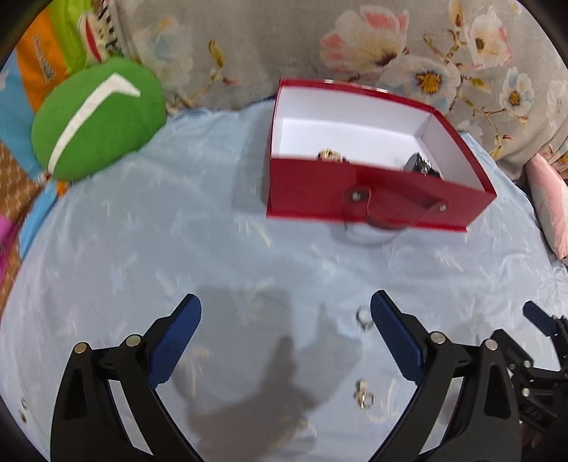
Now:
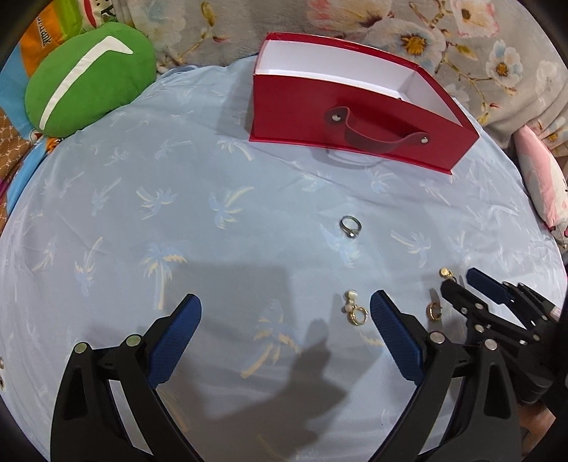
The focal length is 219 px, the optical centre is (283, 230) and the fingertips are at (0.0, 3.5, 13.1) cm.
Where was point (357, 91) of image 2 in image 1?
[378, 171]
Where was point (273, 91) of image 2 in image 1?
[291, 172]
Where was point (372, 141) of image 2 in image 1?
[391, 221]
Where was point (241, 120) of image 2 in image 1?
[257, 188]
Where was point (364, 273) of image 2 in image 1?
[374, 363]
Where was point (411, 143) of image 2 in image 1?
[429, 213]
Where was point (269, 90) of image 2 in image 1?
[287, 171]
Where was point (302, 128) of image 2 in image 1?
[321, 205]
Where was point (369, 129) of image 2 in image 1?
[388, 204]
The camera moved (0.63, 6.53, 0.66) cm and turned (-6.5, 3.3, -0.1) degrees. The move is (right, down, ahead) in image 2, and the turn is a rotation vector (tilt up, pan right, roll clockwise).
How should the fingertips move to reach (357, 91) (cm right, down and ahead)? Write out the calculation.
In image 1: (378, 171)
Lens distortion: too large to triangulate
Depth by eye ≈ 18.9 cm
Right of the camera ≈ 7.8 cm
Down from the camera ≈ -14.8 cm
Offset = (right, down, depth) - fingertips = (7.8, -14.8, 18.9) - (0.0, 3.5, 13.1) = (7.8, -18.3, 5.8) cm
If I closed now, would that point be between the fingertips? no
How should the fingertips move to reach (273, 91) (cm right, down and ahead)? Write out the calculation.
In image 1: (291, 172)
Lens distortion: too large to triangulate
Depth by eye ≈ 19.8 cm
Right of the camera ≈ -1.1 cm
Down from the camera ≈ -14.7 cm
Offset = (right, down, depth) - fingertips = (-1.1, -14.7, 19.8) - (0.0, 3.5, 13.1) = (-1.1, -18.2, 6.7) cm
If I closed now, would that point be between the fingertips? no
